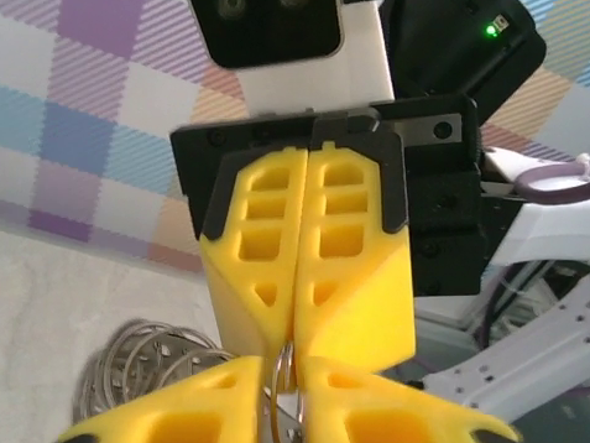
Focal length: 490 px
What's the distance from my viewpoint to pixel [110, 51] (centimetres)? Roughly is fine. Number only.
56
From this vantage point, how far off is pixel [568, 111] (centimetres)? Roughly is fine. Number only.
64
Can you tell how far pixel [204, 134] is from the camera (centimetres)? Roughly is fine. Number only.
16
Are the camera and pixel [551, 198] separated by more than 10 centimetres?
yes
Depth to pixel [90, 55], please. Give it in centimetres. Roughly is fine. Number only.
56
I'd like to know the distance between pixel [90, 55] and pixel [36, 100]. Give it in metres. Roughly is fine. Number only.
0.10
